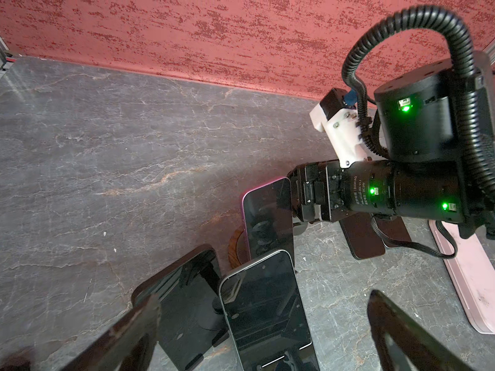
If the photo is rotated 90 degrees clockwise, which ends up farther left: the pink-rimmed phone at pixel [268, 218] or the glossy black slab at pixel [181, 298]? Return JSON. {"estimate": "the glossy black slab"}
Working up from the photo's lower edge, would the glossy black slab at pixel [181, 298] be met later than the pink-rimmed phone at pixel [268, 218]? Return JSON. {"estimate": "no"}
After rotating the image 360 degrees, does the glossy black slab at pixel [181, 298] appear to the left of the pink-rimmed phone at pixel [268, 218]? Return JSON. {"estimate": "yes"}
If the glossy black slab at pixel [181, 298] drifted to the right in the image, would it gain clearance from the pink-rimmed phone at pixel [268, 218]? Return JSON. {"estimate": "no"}
